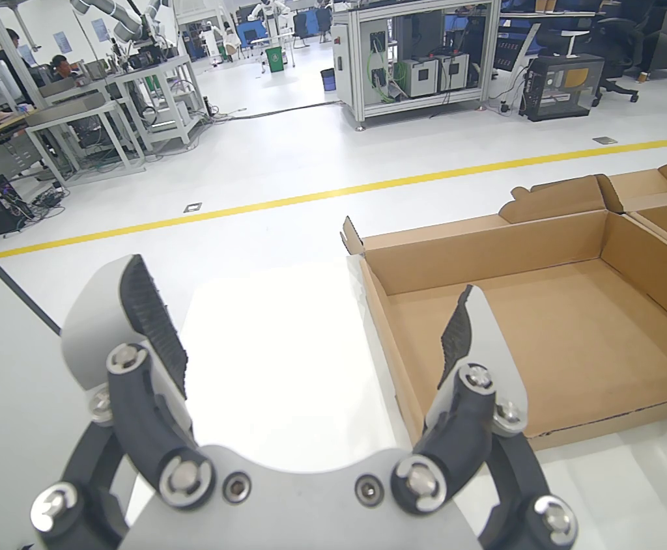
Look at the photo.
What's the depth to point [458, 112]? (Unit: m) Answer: Roughly 2.922 metres.
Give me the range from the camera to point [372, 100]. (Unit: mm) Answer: Roughly 2923 millimetres.
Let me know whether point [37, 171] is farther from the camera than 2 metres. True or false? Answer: True.
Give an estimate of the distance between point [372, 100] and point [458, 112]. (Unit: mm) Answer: Roughly 797 millimetres.
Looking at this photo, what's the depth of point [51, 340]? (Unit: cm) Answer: Roughly 48.1 centimetres.
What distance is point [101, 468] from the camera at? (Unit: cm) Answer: Roughly 6.5 centimetres.
